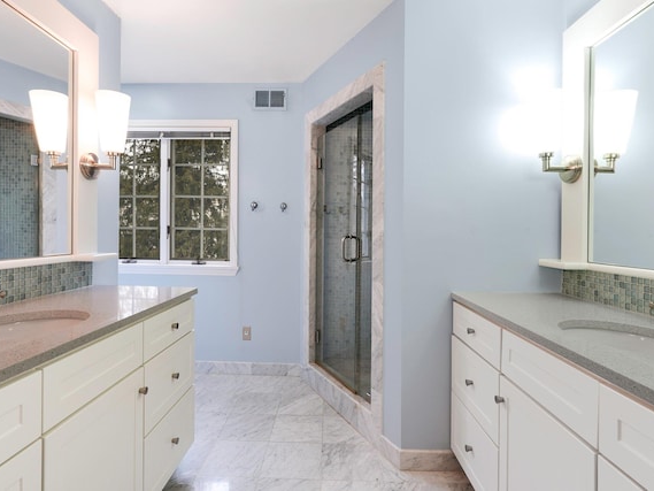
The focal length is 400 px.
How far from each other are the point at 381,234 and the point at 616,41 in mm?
1238

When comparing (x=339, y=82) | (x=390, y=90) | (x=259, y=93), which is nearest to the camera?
(x=390, y=90)

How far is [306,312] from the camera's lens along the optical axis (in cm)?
300

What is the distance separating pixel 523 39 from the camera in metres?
1.91

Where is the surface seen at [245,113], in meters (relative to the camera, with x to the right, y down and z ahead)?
(-0.65, -1.05, 3.14)

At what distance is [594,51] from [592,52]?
13 millimetres

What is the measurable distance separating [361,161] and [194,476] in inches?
77.4

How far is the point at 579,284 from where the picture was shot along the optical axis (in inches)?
71.0

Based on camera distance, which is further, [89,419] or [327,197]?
[327,197]

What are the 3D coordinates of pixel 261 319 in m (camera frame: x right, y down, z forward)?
(-0.52, 0.59, 3.16)

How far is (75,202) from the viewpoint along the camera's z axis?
1758mm

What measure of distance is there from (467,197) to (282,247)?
1.62 m

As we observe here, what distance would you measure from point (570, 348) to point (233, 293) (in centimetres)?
253

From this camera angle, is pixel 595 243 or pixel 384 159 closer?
pixel 595 243

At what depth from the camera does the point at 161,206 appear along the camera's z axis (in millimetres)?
3176

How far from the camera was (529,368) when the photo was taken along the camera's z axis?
1255mm

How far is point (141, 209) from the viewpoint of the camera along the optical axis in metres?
3.20

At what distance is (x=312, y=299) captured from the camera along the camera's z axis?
298 centimetres

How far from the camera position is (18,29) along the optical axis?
1473 millimetres

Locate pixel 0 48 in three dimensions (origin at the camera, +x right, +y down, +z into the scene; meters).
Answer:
(-1.14, -0.69, 1.37)

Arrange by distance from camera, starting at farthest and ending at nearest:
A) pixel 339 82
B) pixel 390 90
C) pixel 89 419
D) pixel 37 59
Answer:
pixel 339 82 > pixel 390 90 > pixel 37 59 > pixel 89 419

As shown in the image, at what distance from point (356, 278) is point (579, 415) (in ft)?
5.58
